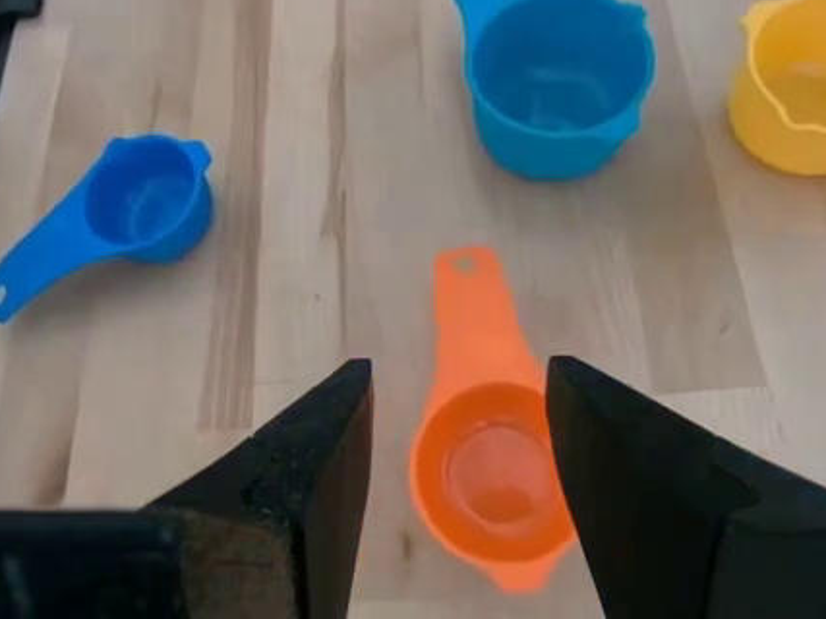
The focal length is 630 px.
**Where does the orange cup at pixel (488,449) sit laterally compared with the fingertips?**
Right: 1.1 inches.

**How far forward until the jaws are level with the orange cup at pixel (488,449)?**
5.1 inches.

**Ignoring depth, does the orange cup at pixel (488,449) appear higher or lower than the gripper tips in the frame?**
Lower.

